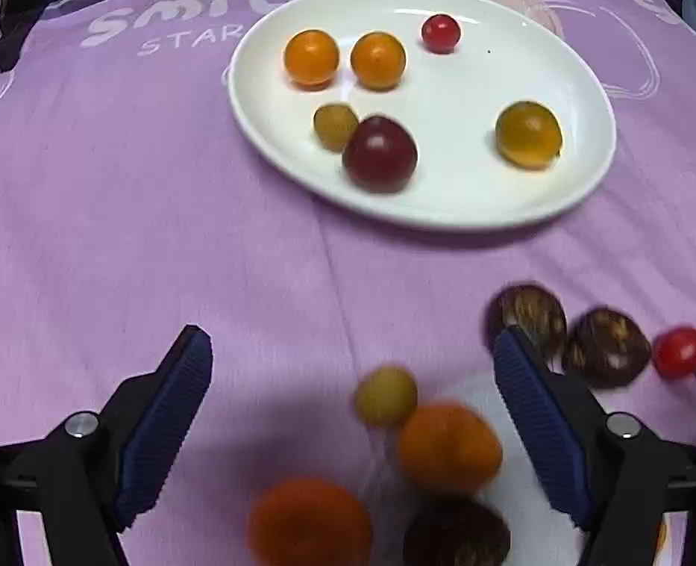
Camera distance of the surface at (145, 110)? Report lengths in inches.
That's 10.8 in.
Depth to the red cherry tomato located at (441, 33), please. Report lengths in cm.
Roughly 30.1 cm.
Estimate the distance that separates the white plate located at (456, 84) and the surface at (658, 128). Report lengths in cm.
Roughly 17.6 cm in a straight line.
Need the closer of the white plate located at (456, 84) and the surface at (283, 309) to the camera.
That's the surface at (283, 309).
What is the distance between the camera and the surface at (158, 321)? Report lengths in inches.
Roughly 8.3 in.
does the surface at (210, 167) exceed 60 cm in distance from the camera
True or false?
False.
